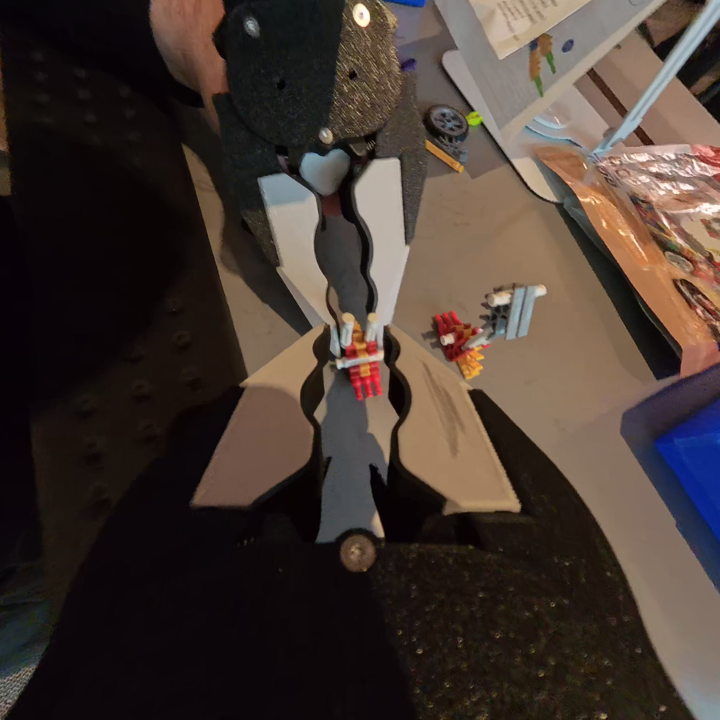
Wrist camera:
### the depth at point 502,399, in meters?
It's roughly 0.214 meters from the lens.

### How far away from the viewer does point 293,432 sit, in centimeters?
7.9 centimeters, roughly.

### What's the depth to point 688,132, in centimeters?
I'd estimate 39.7 centimeters.

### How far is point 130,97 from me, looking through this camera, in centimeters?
Approximately 21.4 centimeters.

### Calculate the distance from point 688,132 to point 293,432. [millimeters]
633 millimeters

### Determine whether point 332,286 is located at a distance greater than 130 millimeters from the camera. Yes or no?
Yes.

